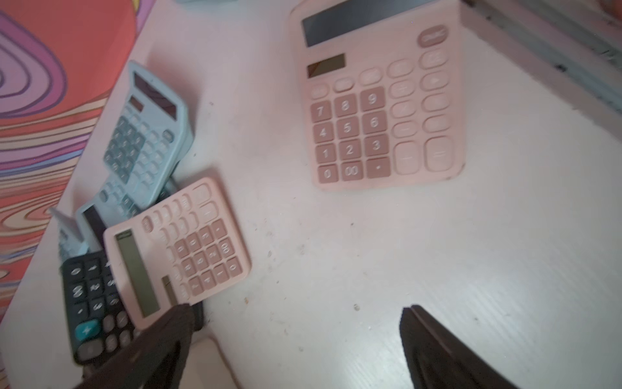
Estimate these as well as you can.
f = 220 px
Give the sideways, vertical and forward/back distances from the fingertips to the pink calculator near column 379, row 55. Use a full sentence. The end effector reaches the pink calculator near column 379, row 55 with its fingertips after moving 5.9cm right, 10.2cm up and 13.2cm forward.
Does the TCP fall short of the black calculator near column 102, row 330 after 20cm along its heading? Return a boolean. False
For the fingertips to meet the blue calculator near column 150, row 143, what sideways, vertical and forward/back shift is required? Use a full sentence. Expressed in the hand's own frame, the displacement to the blue calculator near column 150, row 143 is 19.2cm left, 1.8cm up and 20.8cm forward.
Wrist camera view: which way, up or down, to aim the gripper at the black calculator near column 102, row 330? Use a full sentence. In the wrist camera frame, the gripper points at the black calculator near column 102, row 330 by going down.
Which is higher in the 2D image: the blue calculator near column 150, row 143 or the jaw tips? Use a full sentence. In the 2D image, the blue calculator near column 150, row 143 appears higher than the jaw tips.
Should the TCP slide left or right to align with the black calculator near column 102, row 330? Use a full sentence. Aligning the TCP with the black calculator near column 102, row 330 requires a shift to the left.
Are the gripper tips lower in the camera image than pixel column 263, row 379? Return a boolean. False.
